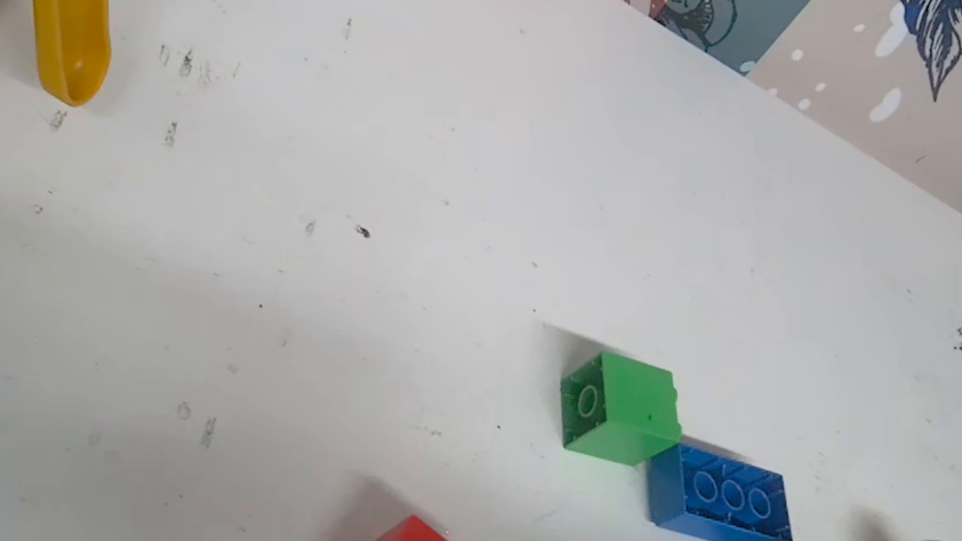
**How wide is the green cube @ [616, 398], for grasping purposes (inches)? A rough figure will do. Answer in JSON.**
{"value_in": 2}

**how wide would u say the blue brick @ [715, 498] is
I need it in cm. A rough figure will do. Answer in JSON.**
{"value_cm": 4}

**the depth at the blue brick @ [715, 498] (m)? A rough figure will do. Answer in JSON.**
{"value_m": 0.34}

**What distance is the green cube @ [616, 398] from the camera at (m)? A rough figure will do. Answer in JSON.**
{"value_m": 0.32}

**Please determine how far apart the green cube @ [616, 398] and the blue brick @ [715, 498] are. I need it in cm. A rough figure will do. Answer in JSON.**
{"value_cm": 7}

